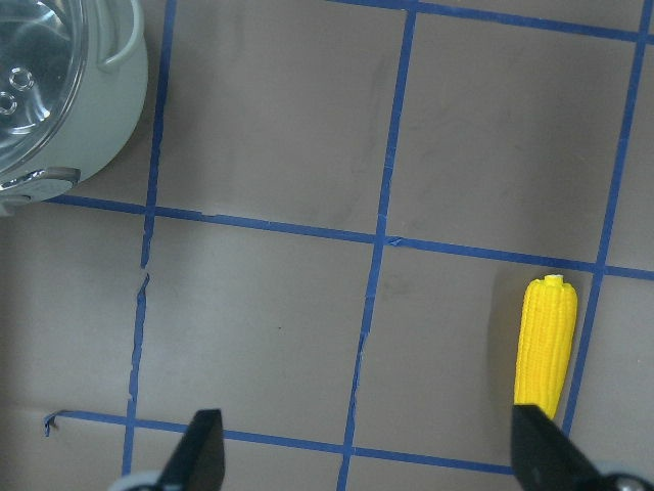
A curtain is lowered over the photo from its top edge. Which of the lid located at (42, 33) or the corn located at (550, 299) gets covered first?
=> the lid
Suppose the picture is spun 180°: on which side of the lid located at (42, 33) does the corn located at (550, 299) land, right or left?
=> left
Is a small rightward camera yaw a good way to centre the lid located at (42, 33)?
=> no
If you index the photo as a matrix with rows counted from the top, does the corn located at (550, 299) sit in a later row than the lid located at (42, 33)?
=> yes
